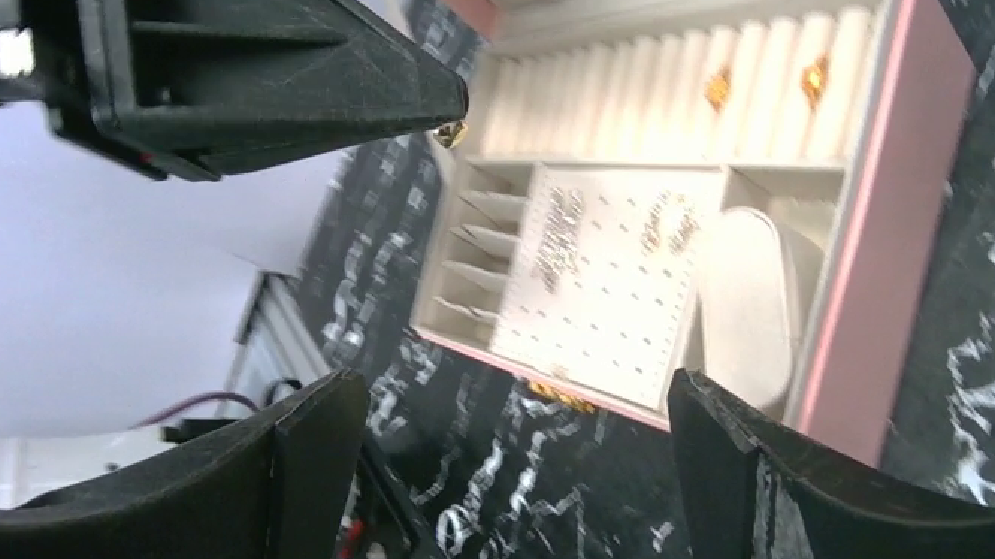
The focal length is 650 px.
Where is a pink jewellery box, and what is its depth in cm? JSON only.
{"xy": [714, 76], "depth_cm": 26.4}
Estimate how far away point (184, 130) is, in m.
0.155
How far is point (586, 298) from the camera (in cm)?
28.5
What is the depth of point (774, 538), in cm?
8.4
